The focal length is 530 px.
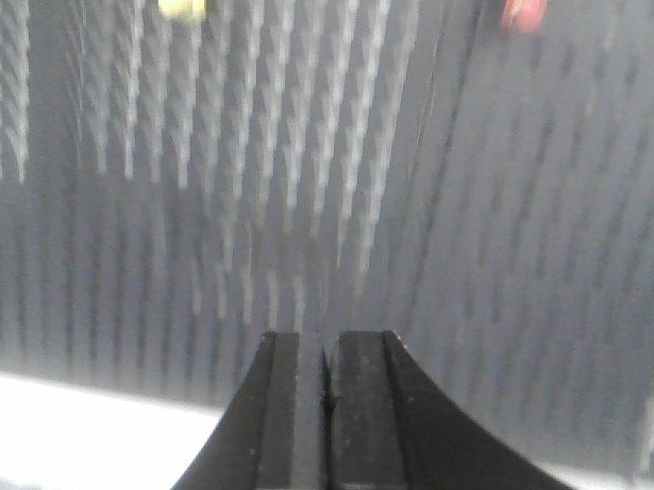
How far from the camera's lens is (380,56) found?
0.27 m

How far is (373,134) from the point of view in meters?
0.29

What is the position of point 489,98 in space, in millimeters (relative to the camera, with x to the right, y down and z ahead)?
(85, -77, 275)

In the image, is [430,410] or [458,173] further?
[458,173]

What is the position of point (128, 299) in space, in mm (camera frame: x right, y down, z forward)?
(-126, 34, 337)

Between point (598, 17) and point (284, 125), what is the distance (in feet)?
0.55

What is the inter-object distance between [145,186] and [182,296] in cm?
7.3

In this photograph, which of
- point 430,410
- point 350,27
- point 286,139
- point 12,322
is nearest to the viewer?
point 430,410

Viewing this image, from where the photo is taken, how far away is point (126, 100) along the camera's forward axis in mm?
291

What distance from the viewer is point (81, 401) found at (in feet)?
1.19

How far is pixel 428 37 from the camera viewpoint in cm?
26.7

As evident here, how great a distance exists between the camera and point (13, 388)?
36.5 centimetres

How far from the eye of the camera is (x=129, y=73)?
286 millimetres

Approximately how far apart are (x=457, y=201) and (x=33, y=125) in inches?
9.62

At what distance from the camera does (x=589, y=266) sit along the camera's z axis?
304 millimetres

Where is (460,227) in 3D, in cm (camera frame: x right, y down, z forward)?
(7.7, -1.0, 30.2)

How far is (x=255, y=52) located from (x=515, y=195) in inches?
6.34

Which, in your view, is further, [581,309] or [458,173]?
[581,309]

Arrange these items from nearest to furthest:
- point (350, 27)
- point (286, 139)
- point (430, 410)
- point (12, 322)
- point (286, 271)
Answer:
point (430, 410) < point (350, 27) < point (286, 139) < point (286, 271) < point (12, 322)

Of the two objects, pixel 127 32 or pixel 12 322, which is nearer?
pixel 127 32

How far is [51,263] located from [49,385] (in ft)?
0.30

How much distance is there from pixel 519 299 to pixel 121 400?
0.27 meters

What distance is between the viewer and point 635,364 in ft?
1.07
